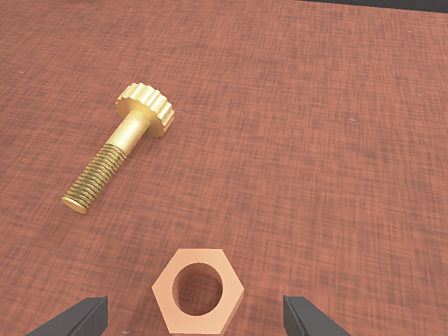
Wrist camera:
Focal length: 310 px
In camera coordinates, the bolt at pixel (110, 157) has a depth of 19 centimetres.
From the lens, point (154, 37) is about 30 centimetres away.
Point (269, 240) has a depth from the camera of 18 centimetres.
The distance separating point (269, 240) and the nut at pixel (183, 272) is roughly 5 centimetres.
When point (100, 195) and point (6, 334) are compared by distance to the camera, the closer is point (6, 334).
distance from point (212, 219) to the bolt at pixel (110, 157) is roughly 7 centimetres
